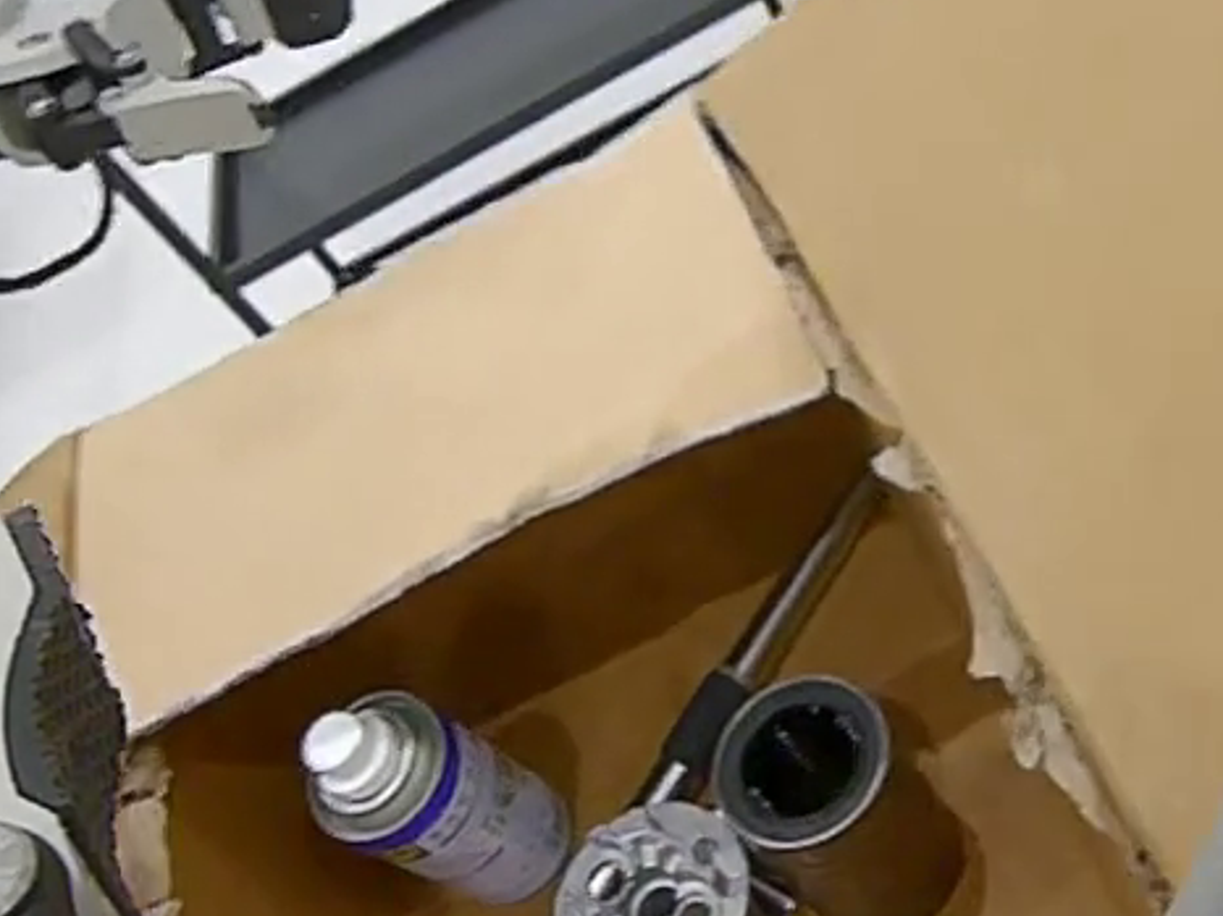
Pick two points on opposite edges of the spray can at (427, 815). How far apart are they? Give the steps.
Physical size: about 4.1 cm
Opposite edges: (401, 868), (469, 732)
Size in the image = sqrt((469 - 401)^2 + (868 - 732)^2) = 152 px
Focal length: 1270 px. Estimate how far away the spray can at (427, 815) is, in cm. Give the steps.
Distance from the camera = focal length * physical size / size in the image = 1270 * 4.1 / 152 = 34.3 cm
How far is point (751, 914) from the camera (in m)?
0.342
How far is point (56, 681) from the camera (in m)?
0.099
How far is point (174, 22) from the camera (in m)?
0.454
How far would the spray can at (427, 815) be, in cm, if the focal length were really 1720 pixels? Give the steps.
Distance from the camera = focal length * physical size / size in the image = 1720 * 4.1 / 152 = 46.4 cm
